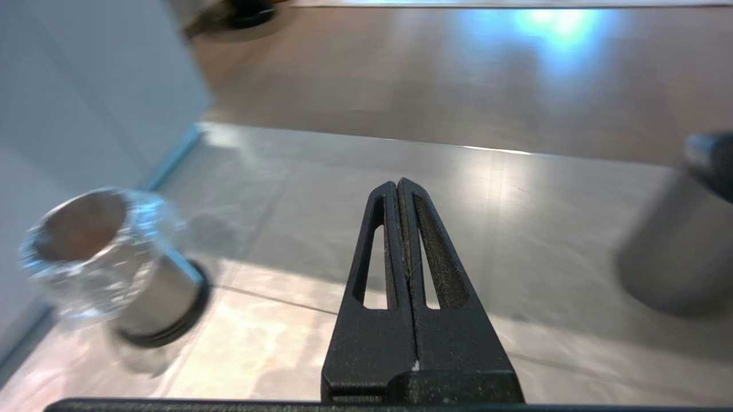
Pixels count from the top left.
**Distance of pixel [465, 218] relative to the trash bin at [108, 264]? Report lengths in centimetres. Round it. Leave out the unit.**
75

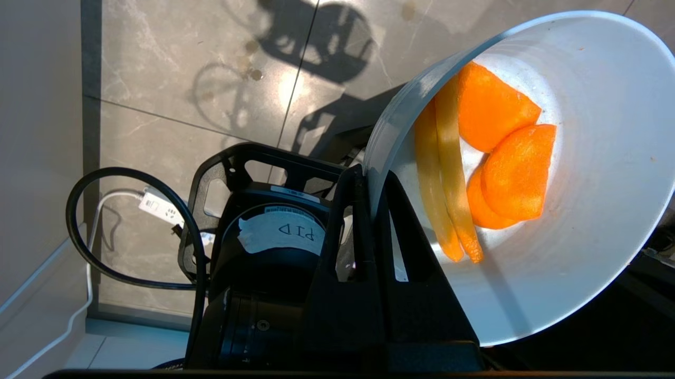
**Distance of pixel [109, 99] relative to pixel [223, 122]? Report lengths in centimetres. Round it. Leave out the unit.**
23

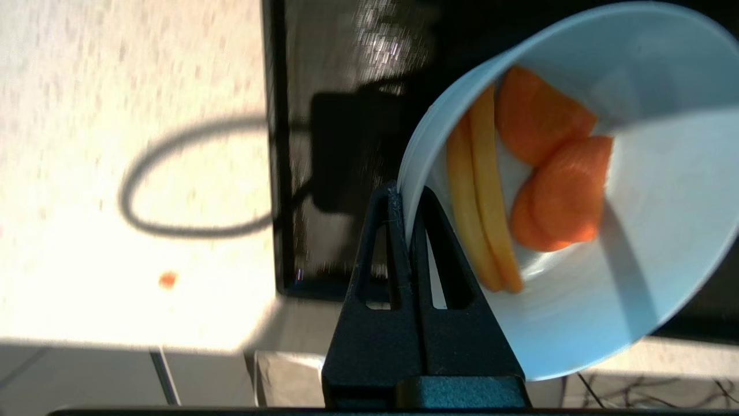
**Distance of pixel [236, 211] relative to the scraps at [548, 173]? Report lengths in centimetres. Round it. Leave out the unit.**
16

